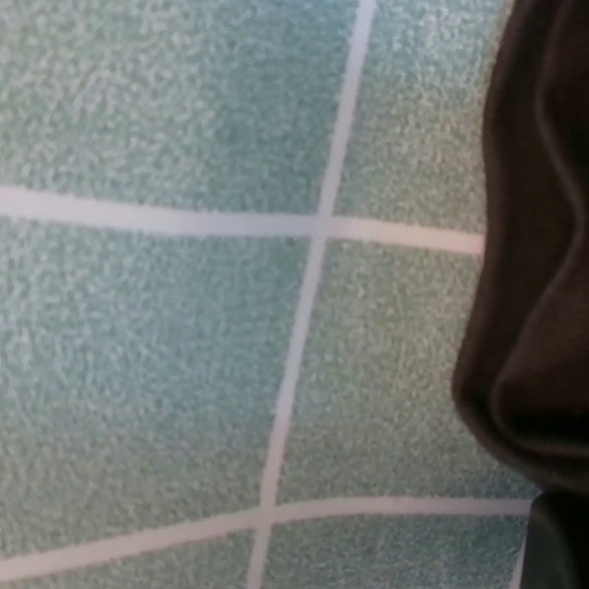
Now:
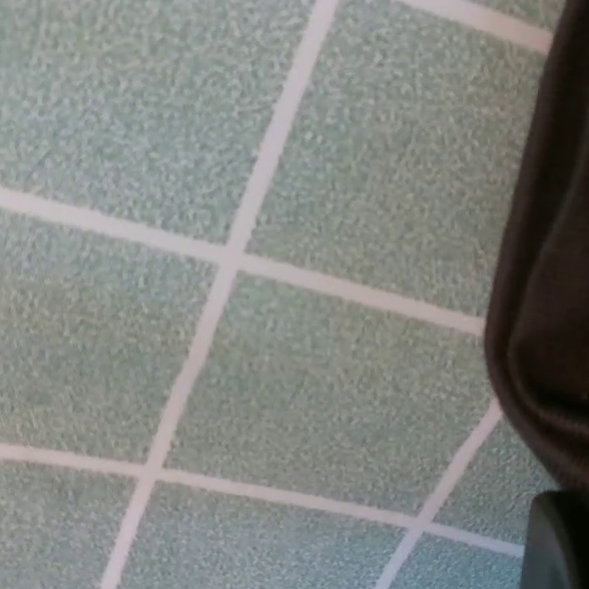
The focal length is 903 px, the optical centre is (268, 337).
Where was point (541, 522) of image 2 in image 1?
on the gripper
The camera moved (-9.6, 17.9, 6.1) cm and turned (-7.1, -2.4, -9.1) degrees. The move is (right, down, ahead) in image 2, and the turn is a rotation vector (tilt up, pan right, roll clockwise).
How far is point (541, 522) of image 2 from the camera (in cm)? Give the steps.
Same point in image 1: it moves with the camera, so can't triangulate
Depth ≈ 11.8 cm
